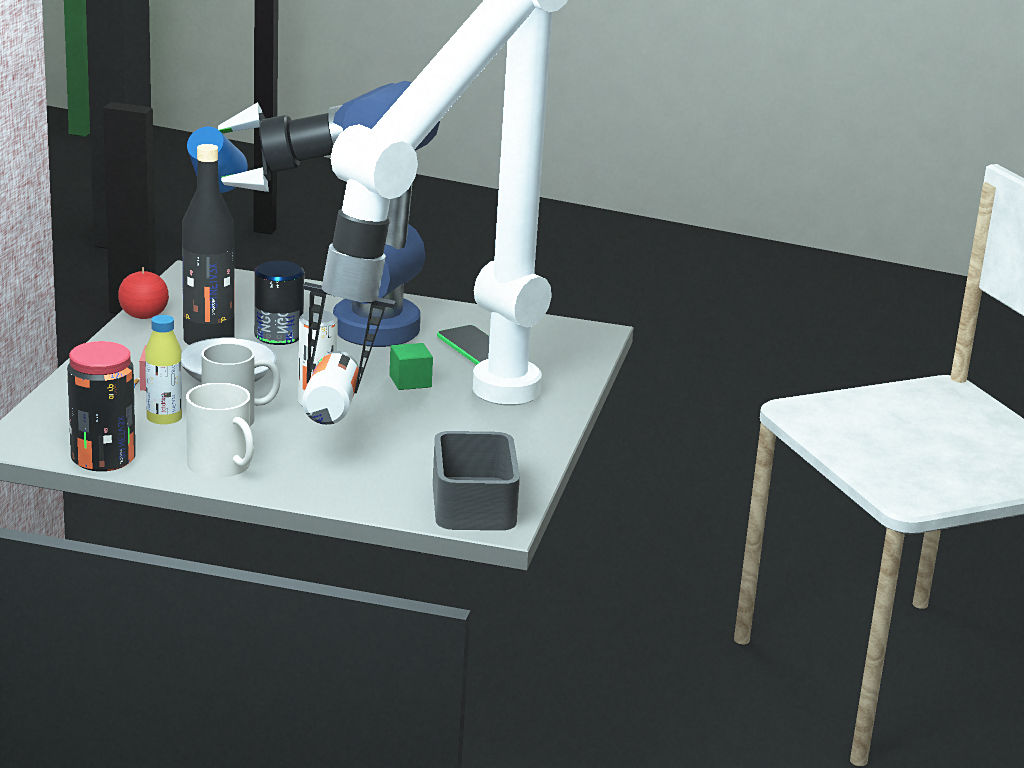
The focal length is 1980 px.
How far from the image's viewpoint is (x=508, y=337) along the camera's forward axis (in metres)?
2.801

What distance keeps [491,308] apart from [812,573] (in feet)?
3.969

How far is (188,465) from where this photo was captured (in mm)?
2598

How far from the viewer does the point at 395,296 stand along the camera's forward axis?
9.811ft

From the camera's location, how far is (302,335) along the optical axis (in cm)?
273.3

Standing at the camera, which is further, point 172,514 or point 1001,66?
point 1001,66

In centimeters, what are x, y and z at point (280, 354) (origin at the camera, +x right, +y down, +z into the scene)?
(-34.4, -4.4, 294.0)

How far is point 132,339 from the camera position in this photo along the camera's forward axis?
295.8 centimetres

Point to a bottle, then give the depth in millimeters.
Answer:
[163, 373], 2677 millimeters

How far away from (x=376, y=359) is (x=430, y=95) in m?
0.554

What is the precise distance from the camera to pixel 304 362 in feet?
9.012

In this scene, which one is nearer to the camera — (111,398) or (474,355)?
(111,398)

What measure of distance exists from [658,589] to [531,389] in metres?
0.935

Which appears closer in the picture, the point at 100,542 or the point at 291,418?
the point at 291,418

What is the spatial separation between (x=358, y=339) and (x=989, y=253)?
43.60 inches

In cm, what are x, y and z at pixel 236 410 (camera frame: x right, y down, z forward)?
(-35.5, 3.4, 254.9)

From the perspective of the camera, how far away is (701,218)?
17.751 ft

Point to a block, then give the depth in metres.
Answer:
(411, 366), 2.841 metres

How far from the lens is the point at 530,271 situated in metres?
2.769
